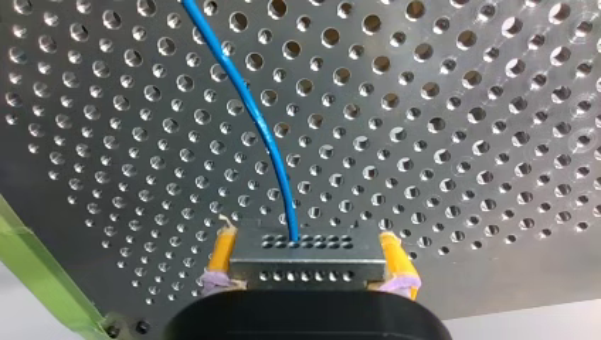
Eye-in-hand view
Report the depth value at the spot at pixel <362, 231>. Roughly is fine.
5 inches

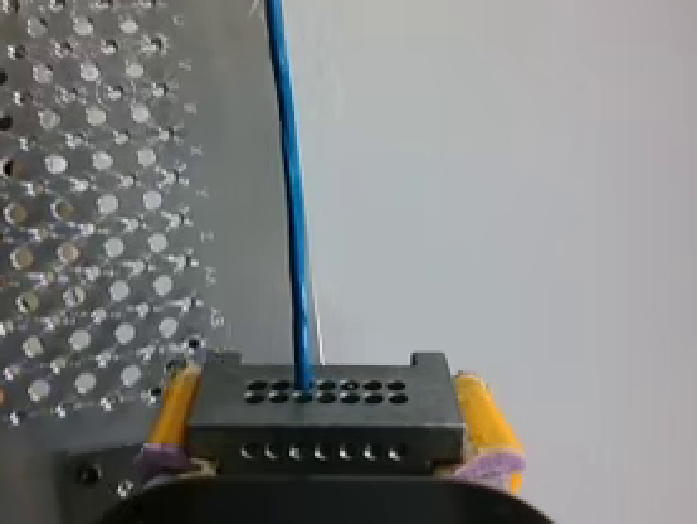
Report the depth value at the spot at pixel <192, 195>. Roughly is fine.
14 inches

